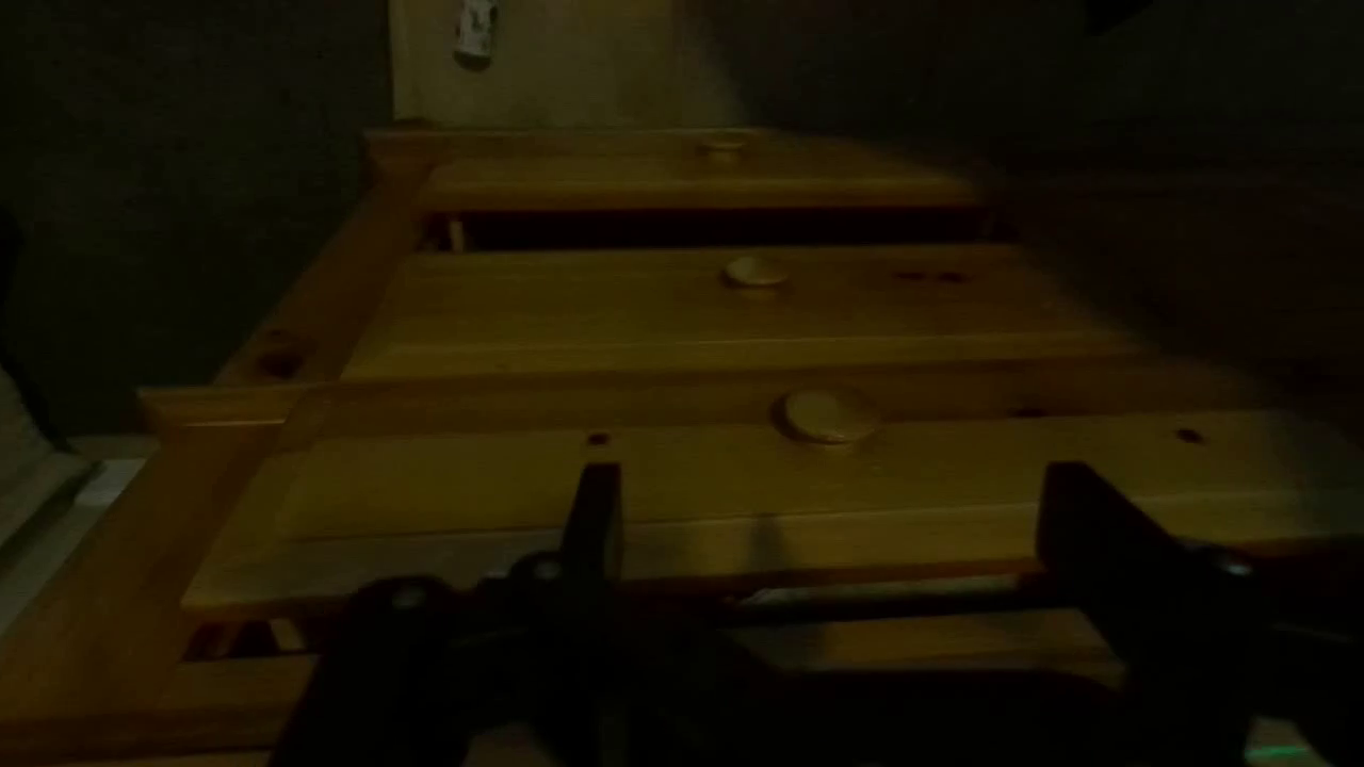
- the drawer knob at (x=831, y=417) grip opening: 46mm.
